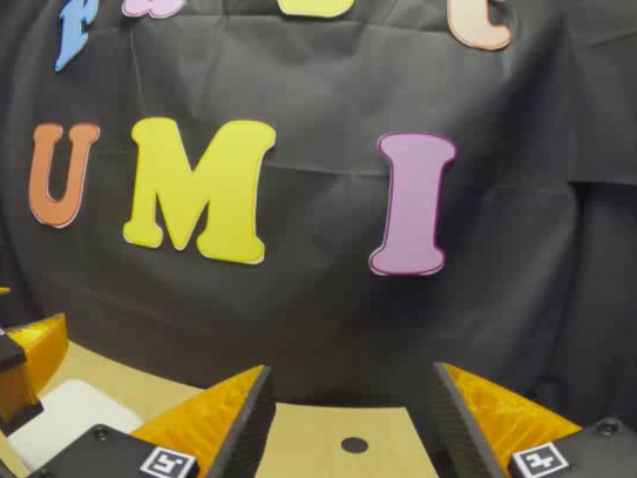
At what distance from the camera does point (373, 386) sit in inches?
31.19

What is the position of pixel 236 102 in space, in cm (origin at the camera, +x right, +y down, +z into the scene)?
(-17.6, -31.4, 71.0)

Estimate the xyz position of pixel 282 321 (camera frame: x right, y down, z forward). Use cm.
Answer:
(-7.7, 19.4, 75.4)

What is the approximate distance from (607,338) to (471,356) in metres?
0.363

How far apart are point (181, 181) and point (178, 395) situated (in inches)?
21.25

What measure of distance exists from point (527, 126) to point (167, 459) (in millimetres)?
927

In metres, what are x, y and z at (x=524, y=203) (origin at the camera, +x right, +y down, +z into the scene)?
(0.471, -0.084, 0.754)

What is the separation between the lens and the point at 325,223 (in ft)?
2.378

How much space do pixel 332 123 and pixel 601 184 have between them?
2.282 ft

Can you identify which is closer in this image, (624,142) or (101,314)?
(624,142)

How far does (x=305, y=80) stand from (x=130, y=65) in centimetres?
44.9

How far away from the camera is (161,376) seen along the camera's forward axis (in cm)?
79.6

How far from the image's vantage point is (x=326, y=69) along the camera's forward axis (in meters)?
0.711

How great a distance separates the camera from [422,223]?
2.352 ft

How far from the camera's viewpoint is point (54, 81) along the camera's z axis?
0.761 metres

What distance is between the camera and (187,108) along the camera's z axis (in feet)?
2.348

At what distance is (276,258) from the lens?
739 millimetres

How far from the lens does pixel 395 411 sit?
782 mm

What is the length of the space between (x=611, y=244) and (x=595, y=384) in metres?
0.415
